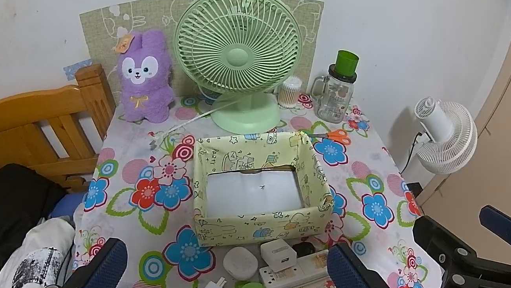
> Assuming grippers parked at each side edge of the image and the closer one picks things up, will the left gripper pick up the flower-print cloth located at (129, 148)?
yes
> To grab the flower-print cloth located at (129, 148), should the gripper move toward the left or right side of the image?
left
